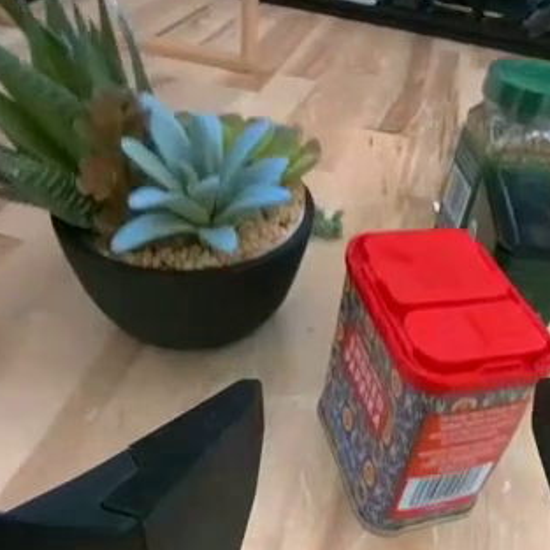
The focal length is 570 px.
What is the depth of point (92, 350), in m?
0.234
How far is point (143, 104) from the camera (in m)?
0.177
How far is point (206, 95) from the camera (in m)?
0.454
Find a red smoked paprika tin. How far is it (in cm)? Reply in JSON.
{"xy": [443, 348], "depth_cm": 14.6}
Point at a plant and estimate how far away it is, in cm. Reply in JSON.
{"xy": [206, 190], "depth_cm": 17.2}
